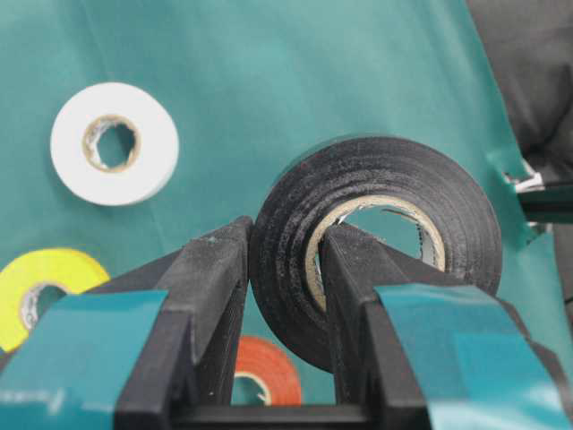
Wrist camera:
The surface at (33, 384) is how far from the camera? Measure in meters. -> 0.073 meters
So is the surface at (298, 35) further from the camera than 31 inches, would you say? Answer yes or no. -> no
